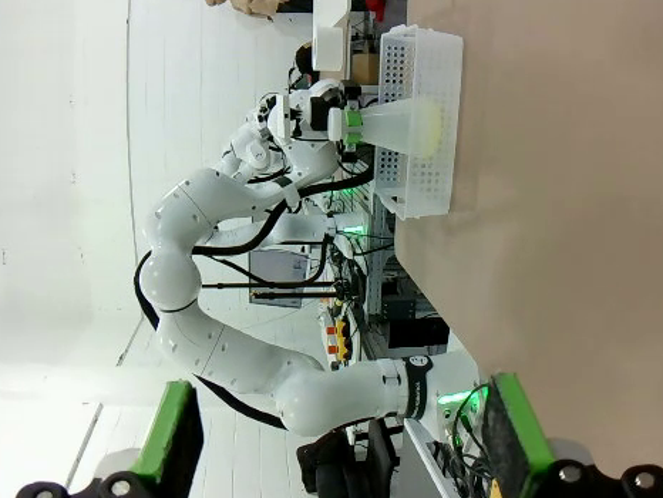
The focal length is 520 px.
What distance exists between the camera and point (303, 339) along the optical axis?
4.079m

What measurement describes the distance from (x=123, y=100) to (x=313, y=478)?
11.004ft

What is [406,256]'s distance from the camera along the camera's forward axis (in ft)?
3.284

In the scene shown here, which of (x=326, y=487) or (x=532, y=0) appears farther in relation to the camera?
(x=326, y=487)

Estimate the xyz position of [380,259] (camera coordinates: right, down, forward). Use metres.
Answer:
(0.197, 0.043, 2.066)

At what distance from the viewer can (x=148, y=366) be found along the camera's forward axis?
4.275 m

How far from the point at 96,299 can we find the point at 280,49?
285.2 centimetres

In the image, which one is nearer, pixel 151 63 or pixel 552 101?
pixel 552 101

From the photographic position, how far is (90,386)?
12.499 ft

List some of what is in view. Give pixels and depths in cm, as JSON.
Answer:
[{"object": "flask", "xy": [403, 125], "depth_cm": 74.4}]

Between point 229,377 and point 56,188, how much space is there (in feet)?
13.146

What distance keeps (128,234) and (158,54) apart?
1.619m

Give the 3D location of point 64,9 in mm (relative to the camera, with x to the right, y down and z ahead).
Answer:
(-2229, -2017, 3603)

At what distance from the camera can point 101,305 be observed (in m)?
4.544

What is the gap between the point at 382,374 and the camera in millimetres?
937

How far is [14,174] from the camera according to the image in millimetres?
3941

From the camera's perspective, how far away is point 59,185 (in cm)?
410.5

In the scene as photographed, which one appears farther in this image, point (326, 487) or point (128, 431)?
point (128, 431)
